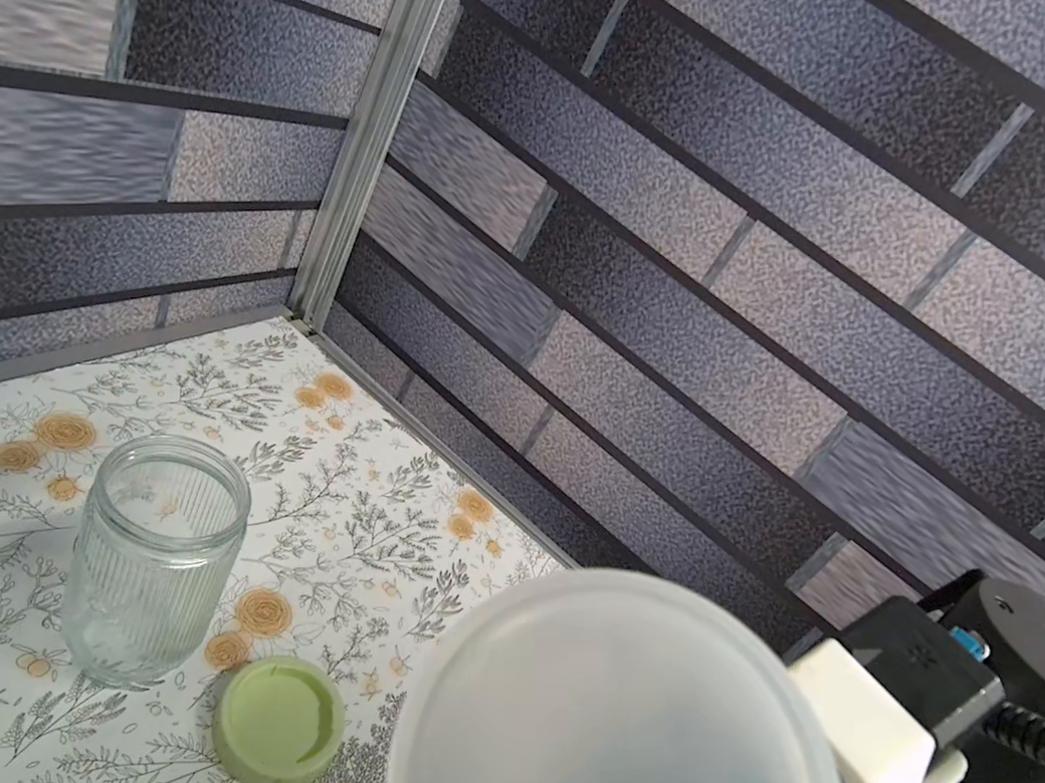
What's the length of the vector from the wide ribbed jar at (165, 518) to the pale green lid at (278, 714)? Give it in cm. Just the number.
15.6
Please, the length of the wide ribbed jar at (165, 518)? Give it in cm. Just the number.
13.9
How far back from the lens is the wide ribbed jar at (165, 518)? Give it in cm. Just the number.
34.9
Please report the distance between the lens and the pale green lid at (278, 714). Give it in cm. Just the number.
43.5
